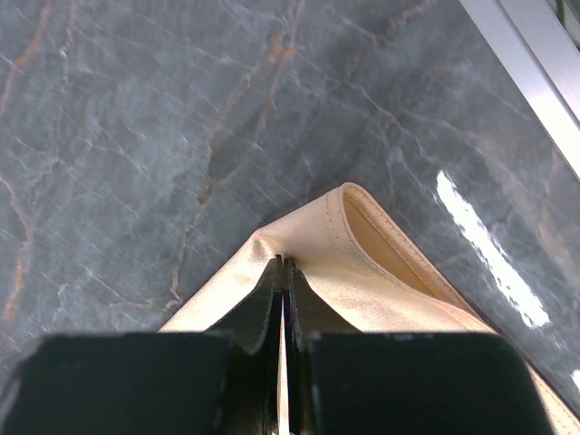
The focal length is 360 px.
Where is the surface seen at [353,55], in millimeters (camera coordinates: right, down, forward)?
(23, -56, 121)

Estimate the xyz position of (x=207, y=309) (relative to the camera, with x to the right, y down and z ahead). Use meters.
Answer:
(-0.039, 0.045, 0.174)

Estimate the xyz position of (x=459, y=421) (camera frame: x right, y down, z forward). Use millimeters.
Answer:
(14, 17, 29)

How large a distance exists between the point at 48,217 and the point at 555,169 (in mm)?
227

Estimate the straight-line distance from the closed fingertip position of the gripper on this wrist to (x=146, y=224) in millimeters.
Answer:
71

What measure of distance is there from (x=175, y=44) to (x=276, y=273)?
3.82 inches

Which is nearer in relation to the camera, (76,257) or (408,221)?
(408,221)

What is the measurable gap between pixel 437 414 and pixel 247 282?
0.14 metres

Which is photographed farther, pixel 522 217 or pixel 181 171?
pixel 181 171

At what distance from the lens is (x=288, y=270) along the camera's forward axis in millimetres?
130

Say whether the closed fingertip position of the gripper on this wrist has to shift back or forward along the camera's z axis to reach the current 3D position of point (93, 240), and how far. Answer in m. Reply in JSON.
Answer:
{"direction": "forward", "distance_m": 0.033}

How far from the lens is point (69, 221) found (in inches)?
7.20

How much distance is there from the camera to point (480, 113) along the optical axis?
11.6cm

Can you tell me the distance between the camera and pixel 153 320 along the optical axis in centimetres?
18.8

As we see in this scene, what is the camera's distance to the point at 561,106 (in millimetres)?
110

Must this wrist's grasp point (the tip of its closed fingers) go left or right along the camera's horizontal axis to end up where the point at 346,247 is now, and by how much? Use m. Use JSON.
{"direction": "right", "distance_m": 0.024}

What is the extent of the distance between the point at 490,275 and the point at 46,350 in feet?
0.46

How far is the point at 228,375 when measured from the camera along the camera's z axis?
1.40 inches

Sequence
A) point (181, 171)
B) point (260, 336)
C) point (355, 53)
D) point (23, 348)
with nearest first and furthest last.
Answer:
1. point (260, 336)
2. point (355, 53)
3. point (181, 171)
4. point (23, 348)

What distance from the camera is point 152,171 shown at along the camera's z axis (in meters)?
0.16

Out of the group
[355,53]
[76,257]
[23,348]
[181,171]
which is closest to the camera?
[355,53]

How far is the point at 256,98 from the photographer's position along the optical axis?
0.14 meters

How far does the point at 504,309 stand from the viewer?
13.4cm

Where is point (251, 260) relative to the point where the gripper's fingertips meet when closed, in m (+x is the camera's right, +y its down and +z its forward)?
(-0.014, -0.002, 0.007)

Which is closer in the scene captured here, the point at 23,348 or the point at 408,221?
the point at 408,221

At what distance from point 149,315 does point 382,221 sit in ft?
0.43

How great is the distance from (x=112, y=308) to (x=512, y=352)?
0.20 metres
